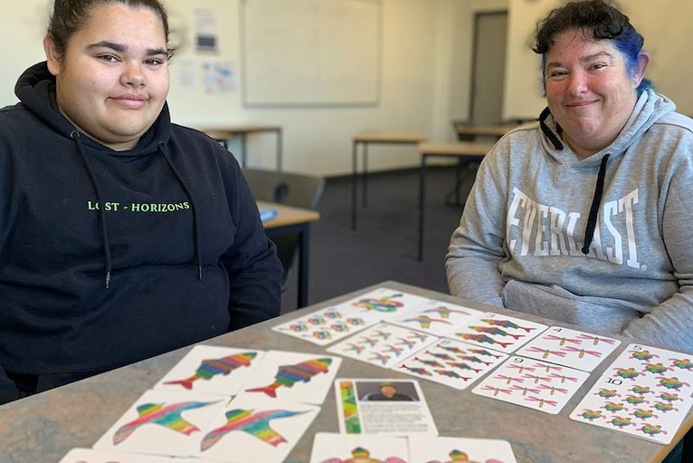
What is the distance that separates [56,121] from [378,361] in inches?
29.2

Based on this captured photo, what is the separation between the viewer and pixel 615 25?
4.43 feet

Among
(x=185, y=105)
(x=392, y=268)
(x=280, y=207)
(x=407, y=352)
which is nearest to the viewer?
(x=407, y=352)

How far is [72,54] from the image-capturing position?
4.03 ft

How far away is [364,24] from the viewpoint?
7677mm

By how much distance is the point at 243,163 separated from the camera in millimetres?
6513

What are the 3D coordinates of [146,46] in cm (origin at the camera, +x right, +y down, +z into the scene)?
(-38, -35, 126)

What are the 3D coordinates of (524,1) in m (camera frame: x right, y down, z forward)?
(1.88, -2.43, 6.85)

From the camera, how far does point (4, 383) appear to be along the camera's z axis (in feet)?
3.53

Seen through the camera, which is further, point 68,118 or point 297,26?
point 297,26

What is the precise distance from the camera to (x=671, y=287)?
1.34 meters

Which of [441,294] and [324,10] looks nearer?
[441,294]

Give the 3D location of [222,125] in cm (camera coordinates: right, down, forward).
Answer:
(-118, -100, 621)

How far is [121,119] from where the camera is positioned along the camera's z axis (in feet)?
4.11

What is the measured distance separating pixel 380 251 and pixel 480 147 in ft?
3.32

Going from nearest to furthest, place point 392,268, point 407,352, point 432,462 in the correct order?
1. point 432,462
2. point 407,352
3. point 392,268

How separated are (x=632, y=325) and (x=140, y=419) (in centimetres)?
95

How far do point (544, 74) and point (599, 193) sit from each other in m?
0.31

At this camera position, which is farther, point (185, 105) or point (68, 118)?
point (185, 105)

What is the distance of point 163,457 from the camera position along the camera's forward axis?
0.73 meters

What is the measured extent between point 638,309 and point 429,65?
25.9 ft

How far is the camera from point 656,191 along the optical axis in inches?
52.4

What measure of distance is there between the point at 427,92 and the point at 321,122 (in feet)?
6.81
